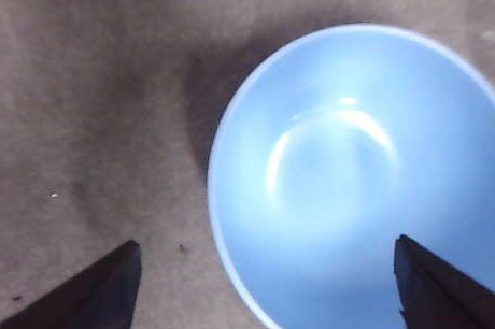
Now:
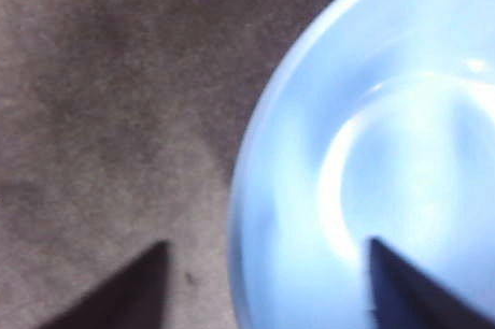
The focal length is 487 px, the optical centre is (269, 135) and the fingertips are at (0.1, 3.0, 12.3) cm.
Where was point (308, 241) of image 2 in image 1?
[260, 211]
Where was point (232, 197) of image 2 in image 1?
[209, 182]
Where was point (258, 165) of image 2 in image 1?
[226, 159]
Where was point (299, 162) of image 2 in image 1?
[253, 159]
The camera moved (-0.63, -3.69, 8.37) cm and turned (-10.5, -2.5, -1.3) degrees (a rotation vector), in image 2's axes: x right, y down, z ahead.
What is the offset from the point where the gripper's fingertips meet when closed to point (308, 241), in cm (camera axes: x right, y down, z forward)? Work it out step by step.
Match in image 1: (260, 211)
Lens distortion: small
With the camera's turn undone = (260, 211) rotated by (10.5, 2.5, 1.3) degrees = (281, 121)
Disparity in y = 121 − 241 = -120 px
Pixels from centre = 121 − 135 = -14 px
Depth = (focal length × move down − pixels from centre × move ahead) ÷ disparity = (487 × (-3.69) − (-14) × 8.37) ÷ (-120) = (-1797.03 − (-117.18)) ÷ (-120) = -1679.85 ÷ (-120) = 14.0 cm
Right of the camera = (x − centre x) × depth ÷ focal length = (308 − 269) × 14.0 ÷ 487 = 1.1 cm
Down from the camera = (y − centre y) × depth ÷ focal length = (241 − 135) × 14.0 ÷ 487 = 3.0 cm
Offset = (right, down, depth) − fingertips = (1.1, 3.0, 14.0) − (0.1, 3.0, 12.3) = (1.0, 0.0, 1.7) cm
Would closing now pinch that exact spot? no
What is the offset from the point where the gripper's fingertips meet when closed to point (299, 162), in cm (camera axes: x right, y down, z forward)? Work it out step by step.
Match in image 1: (253, 159)
Lens distortion: small
With the camera's turn undone = (253, 159) rotated by (10.5, 2.5, 1.3) degrees = (275, 69)
Disparity in y = 69 − 162 = -93 px
Pixels from centre = 69 − 135 = -66 px
Depth = (focal length × move down − pixels from centre × move ahead) ÷ disparity = (487 × (-3.69) − (-66) × 8.37) ÷ (-93) = (-1797.03 − (-552.42)) ÷ (-93) = -1244.61 ÷ (-93) = 13.4 cm
Right of the camera = (x − centre x) × depth ÷ focal length = (299 − 269) × 13.4 ÷ 487 = 0.8 cm
Down from the camera = (y − centre y) × depth ÷ focal length = (162 − 135) × 13.4 ÷ 487 = 0.7 cm
Offset = (right, down, depth) − fingertips = (0.8, 0.7, 13.4) − (0.1, 3.0, 12.3) = (0.7, -2.3, 1.1) cm
Would closing now pinch that exact spot? no
